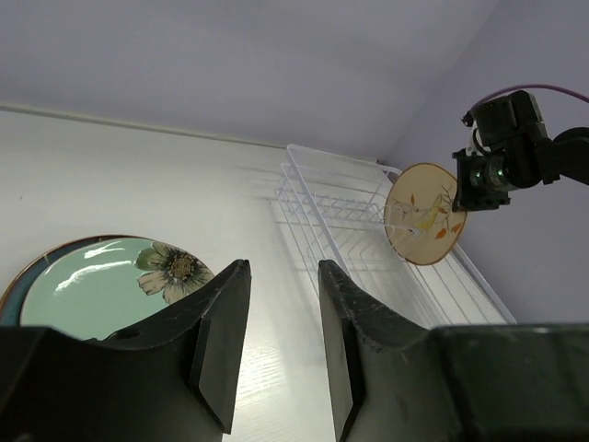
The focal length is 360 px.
Input: Find the rack and give the pixel.
Output: (340, 212)
Input: Tell me how far into the scene the mint plate @ (102, 286) sits, measured from the camera. Measure in centimeters.
Output: 38.7
Input: Range to pixel (526, 284) in centimeters?
Output: 79.3
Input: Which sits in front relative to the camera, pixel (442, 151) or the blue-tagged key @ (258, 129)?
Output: not in the image
Input: At which pixel can you see a tan plate, and how far away, in centimeters?
Output: (423, 215), 67.7 centimetres
